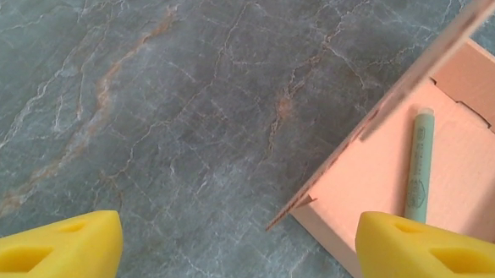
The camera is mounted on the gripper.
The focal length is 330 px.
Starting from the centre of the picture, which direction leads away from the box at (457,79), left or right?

Left

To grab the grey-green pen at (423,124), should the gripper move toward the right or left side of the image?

Right

